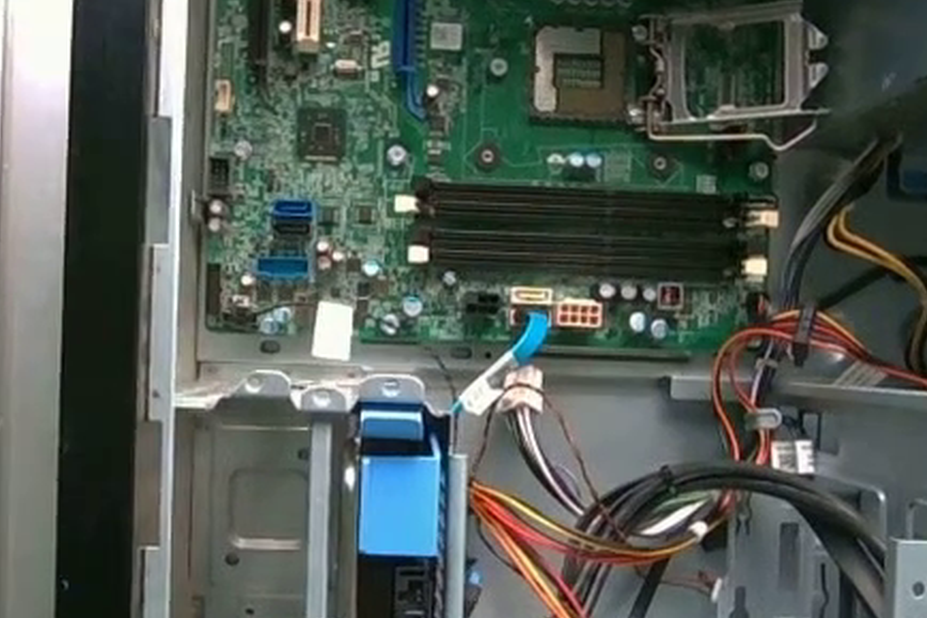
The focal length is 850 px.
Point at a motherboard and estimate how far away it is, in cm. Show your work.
Location: (515, 60)
Edge pixels: (210, 93), (806, 93)
Size in the image = 806 - 210 = 596 px
Physical size ≈ 24.5 cm
Distance = focal length * physical size / size in the image = 850 * 24.5 / 596 = 34.9 cm
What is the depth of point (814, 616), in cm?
32.3
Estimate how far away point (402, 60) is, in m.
0.35
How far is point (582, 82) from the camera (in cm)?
36.2
